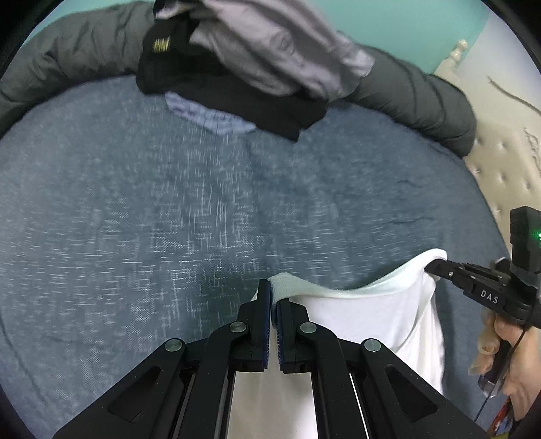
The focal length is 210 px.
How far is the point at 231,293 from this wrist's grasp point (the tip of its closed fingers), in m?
0.064

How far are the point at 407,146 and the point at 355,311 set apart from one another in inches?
20.46

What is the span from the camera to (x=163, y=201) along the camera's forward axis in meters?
0.197

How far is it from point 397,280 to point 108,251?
28.3cm

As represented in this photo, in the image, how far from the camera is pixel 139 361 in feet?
0.405

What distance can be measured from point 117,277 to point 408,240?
38.7 cm

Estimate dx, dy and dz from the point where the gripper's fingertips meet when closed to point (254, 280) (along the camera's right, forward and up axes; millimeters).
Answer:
(-16, 61, -13)

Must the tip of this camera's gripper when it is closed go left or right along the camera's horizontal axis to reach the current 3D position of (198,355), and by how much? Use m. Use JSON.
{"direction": "left", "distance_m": 0.028}

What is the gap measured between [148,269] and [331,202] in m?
0.229

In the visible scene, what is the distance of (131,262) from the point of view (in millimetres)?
159

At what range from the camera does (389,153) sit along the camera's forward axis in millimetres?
392

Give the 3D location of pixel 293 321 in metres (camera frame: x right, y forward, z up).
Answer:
(0.010, 0.086, -0.041)

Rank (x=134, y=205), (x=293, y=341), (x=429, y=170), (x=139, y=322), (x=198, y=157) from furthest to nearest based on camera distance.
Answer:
(x=429, y=170)
(x=198, y=157)
(x=134, y=205)
(x=139, y=322)
(x=293, y=341)

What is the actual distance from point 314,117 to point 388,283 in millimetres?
321

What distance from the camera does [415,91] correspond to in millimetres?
429

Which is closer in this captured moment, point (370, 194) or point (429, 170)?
point (370, 194)

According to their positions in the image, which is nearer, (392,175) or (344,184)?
(344,184)

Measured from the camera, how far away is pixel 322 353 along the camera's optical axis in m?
0.062

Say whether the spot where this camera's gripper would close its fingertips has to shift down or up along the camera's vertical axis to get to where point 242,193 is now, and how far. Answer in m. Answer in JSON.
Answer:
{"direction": "up", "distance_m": 0.076}

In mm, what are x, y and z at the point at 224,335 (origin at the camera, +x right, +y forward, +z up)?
(-18, 73, -42)

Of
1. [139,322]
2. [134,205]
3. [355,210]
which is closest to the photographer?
[139,322]

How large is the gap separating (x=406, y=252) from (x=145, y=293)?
340 mm

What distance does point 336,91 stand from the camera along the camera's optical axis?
0.351 metres

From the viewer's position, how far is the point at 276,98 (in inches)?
12.40

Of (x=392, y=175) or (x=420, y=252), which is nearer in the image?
(x=420, y=252)

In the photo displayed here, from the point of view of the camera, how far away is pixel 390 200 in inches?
12.29

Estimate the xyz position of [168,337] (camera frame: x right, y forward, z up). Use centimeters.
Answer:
(-8.6, 14.3, -9.1)
